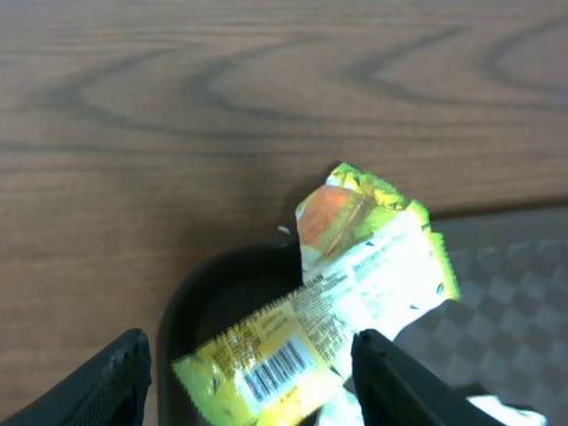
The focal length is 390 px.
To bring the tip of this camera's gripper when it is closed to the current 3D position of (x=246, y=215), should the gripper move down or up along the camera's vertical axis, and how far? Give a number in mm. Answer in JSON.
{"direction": "up", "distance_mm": 32}

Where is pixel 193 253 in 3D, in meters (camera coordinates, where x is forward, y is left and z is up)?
(0.205, 0.049, -0.022)

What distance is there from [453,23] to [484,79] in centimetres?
5.5

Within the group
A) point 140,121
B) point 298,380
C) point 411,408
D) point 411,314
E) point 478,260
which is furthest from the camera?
point 140,121

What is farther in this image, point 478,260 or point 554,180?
point 554,180

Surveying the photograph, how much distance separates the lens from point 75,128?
0.759ft

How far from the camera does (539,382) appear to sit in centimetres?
19.2

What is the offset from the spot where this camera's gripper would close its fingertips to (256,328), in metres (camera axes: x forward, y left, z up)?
(0.063, 0.003, -0.013)

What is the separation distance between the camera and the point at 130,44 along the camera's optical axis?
0.262 m

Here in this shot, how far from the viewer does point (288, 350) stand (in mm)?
158

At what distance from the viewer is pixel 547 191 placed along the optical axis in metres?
0.241

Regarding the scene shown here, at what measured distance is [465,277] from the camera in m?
0.211

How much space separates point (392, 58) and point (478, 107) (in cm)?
6.6

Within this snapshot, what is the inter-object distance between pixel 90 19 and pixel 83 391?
0.952ft

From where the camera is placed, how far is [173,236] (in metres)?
0.208

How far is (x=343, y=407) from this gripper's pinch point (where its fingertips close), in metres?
0.098

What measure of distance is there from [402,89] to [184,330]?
20.7cm

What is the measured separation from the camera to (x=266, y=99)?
25.2 centimetres

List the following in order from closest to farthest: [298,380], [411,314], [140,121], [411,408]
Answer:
[411,408], [298,380], [411,314], [140,121]

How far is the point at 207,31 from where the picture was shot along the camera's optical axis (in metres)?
0.272

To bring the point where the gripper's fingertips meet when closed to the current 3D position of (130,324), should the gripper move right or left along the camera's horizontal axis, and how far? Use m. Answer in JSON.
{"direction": "left", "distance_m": 0.068}

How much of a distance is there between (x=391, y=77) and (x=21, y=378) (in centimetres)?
27.8

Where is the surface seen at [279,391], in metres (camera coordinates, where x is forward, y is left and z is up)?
(0.154, 0.002, -0.071)

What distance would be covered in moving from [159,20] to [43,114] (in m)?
0.107

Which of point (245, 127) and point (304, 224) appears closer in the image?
point (304, 224)

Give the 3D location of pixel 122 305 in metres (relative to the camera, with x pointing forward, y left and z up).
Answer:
(0.190, 0.083, -0.047)
